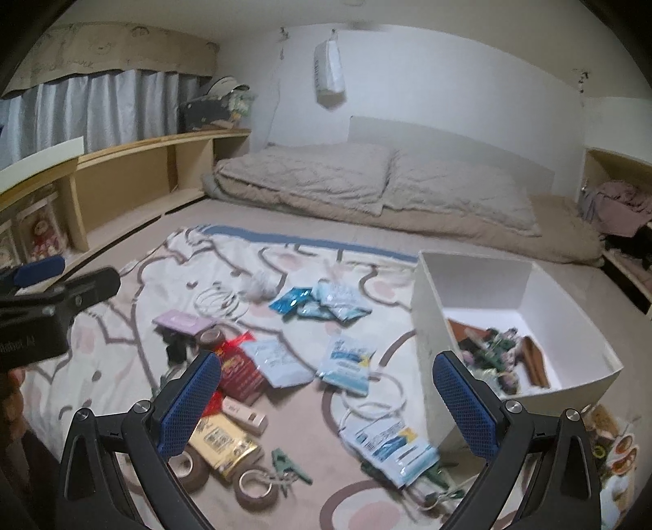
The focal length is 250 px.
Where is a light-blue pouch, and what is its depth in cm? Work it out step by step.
Position in the image: (345, 365)
Edges: (326, 355), (369, 372)
Apparent span = sqrt((369 - 326)**2 + (372 - 355)**2) = 46 px
Actual span ~ 6.1 cm
Distance from the camera = focal length * actual span / apparent span = 250 * 6.1 / 46 = 33.2 cm
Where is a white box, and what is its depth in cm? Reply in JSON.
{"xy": [479, 291], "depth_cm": 43.3}
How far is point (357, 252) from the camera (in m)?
0.639
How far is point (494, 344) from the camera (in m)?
0.339
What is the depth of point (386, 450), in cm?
20.9
